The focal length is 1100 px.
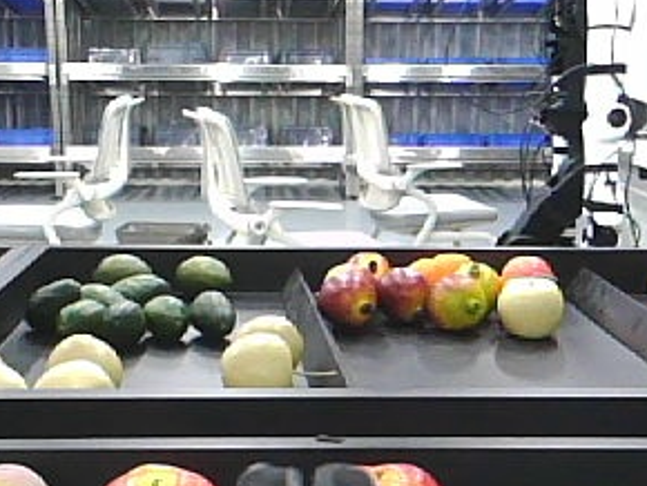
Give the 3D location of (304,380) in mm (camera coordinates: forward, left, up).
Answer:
(1183, 21, -148)

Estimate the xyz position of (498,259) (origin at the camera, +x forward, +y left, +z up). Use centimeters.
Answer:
(163.3, -25.7, -2.5)

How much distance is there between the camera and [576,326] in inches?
58.47

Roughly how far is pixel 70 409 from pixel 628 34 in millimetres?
1713

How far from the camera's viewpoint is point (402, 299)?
144.8 cm

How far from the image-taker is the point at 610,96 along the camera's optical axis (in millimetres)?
2311

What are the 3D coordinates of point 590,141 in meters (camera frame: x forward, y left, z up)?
(2.341, -0.558, 0.213)

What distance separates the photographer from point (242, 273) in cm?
164.4

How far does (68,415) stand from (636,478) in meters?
0.47

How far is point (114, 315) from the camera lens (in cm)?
131.7

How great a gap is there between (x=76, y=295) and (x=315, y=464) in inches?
24.69

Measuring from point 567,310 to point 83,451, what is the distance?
2.976ft

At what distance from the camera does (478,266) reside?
4.921 ft

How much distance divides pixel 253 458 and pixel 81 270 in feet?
2.76

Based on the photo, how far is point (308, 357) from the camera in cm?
125.2

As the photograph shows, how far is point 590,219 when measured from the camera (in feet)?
7.72

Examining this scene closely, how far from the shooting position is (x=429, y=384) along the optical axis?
1209mm

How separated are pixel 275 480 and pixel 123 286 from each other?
1.38m
